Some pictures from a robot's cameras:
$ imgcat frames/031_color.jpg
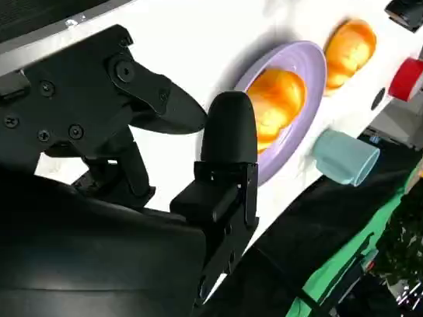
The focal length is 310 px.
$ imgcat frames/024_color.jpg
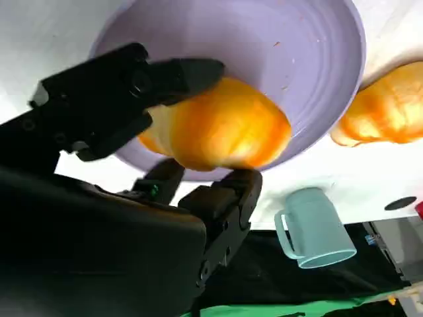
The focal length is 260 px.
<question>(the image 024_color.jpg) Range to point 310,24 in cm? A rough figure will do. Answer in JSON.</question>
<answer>{"answer_cm": 16}</answer>
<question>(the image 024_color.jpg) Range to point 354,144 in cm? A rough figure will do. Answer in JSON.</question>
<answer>{"answer_cm": 26}</answer>
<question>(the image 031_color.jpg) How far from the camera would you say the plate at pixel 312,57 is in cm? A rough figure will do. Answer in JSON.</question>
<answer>{"answer_cm": 36}</answer>
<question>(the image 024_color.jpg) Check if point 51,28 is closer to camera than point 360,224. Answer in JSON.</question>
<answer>{"answer": true}</answer>
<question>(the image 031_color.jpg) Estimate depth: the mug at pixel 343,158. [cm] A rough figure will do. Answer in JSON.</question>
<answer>{"answer_cm": 53}</answer>
